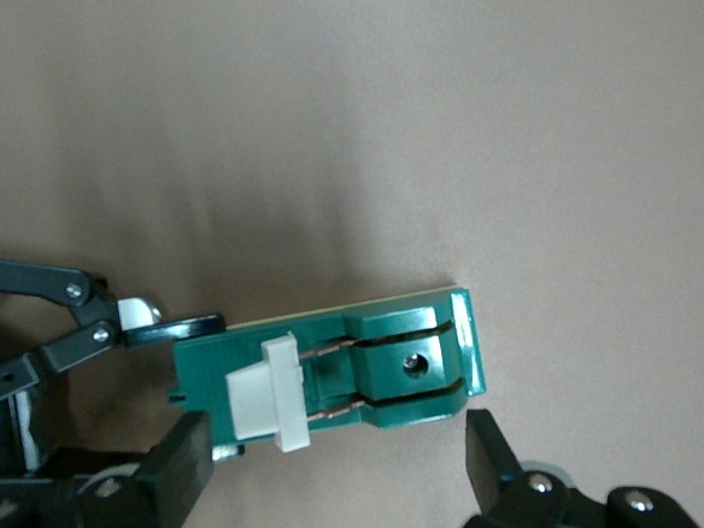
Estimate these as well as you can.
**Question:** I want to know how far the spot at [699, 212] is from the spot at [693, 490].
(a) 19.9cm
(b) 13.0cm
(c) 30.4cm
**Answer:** b

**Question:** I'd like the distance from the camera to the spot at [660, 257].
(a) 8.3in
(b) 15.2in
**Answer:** a

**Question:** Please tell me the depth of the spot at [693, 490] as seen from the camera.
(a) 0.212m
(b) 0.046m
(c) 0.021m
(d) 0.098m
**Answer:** a

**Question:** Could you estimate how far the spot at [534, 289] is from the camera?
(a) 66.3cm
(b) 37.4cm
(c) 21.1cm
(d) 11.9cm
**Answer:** c

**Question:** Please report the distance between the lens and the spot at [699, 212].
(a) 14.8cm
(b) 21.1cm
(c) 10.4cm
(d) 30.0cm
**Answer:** b

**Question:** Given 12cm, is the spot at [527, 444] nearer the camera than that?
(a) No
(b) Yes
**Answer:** a

